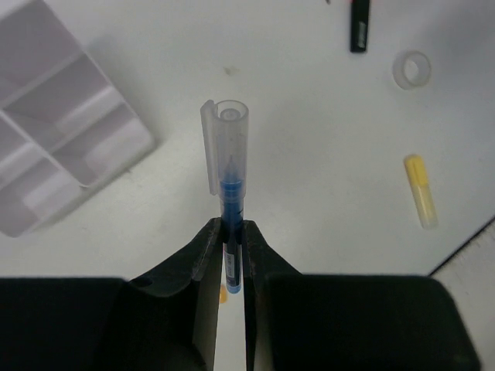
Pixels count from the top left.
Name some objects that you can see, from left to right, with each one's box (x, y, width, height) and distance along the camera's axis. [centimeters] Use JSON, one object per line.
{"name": "white compartment tray", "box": [0, 0, 153, 237], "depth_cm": 38.1}
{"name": "black marker", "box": [350, 0, 20, 53], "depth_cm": 42.0}
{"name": "clear tape roll", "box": [393, 51, 39, 39], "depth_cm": 44.8}
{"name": "yellow glue tube", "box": [404, 155, 34, 74], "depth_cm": 45.4}

